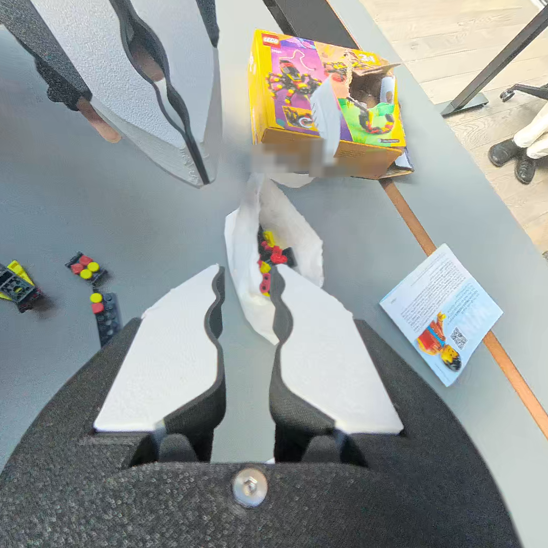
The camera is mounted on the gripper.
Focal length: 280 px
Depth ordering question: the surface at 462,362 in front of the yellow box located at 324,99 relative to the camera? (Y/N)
N

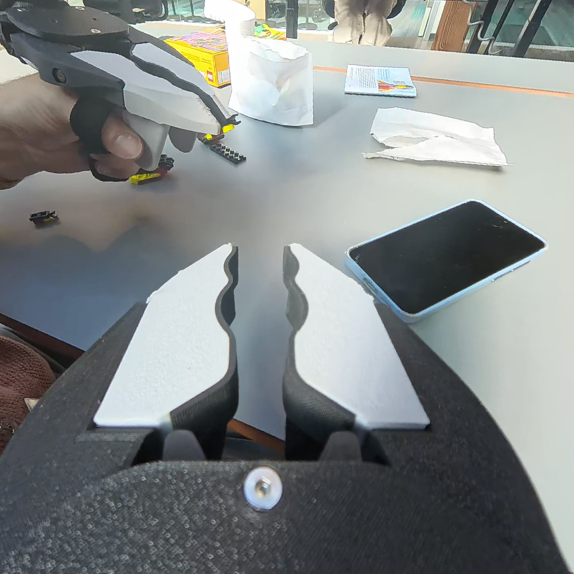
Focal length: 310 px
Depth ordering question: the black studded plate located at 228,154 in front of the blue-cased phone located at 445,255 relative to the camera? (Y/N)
N

